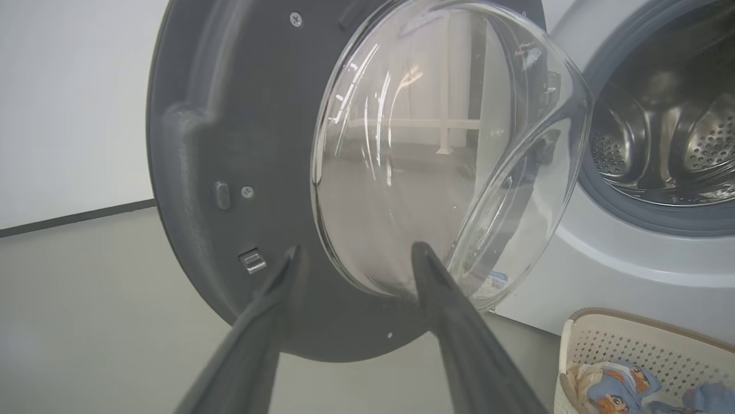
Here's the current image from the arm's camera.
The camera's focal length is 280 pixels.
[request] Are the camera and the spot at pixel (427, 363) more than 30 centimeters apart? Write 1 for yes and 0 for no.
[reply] 1
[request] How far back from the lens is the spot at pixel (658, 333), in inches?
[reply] 17.9 inches.
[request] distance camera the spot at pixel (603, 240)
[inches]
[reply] 18.3 inches.
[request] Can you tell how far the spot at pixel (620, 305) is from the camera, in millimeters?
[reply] 480 millimeters.
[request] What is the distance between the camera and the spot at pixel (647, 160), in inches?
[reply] 24.5 inches.
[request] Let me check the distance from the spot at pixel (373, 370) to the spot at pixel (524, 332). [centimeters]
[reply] 34.9 centimeters.
